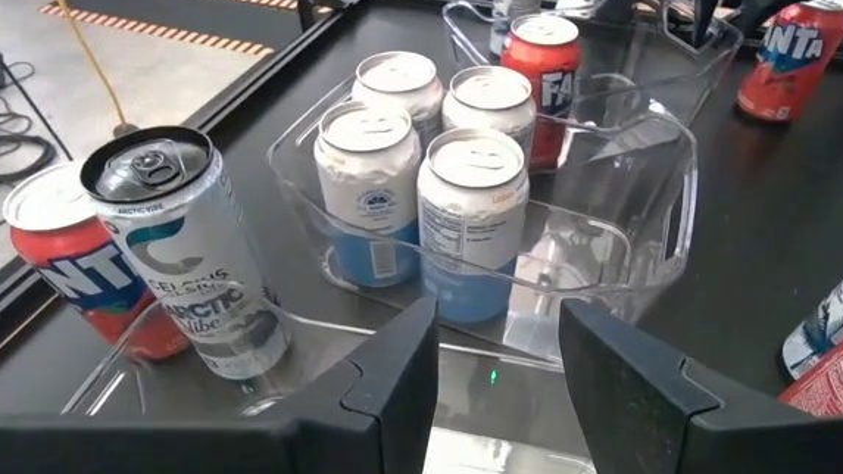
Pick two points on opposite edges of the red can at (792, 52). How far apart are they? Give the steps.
Real size ≈ 6.8 cm
Edge pixels: (765, 36), (824, 70)
Apparent size = √((824 - 765)² + (70 - 36)²) = 68 px
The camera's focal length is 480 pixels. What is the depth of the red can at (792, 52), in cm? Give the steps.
Depth = focal length × real size / apparent size = 480 × 6.8 / 68 = 48.0 cm
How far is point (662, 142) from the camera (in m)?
0.347
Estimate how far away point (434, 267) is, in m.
0.300
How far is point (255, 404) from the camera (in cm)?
30.0
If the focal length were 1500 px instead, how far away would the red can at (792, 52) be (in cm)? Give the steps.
Depth = focal length × real size / apparent size = 1500 × 6.8 / 68 = 150.0 cm
